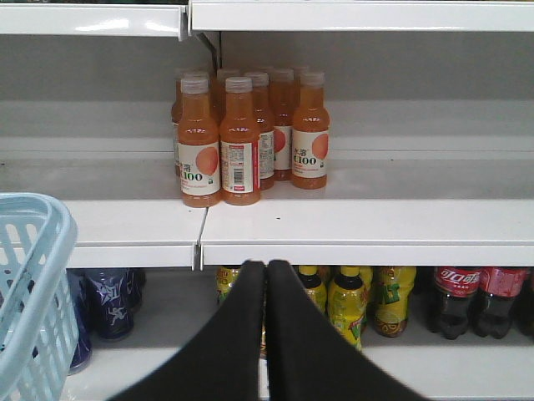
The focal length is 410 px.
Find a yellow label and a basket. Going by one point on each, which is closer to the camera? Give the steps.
Yellow label: pixel (394, 279), depth ≈ 76.4 cm
Basket: pixel (25, 229), depth ≈ 35.9 cm
Compare the depths: 35.9 < 76.4
Closer to the camera: basket
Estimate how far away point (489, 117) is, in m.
0.857
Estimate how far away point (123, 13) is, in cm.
44.9
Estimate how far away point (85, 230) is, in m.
0.600
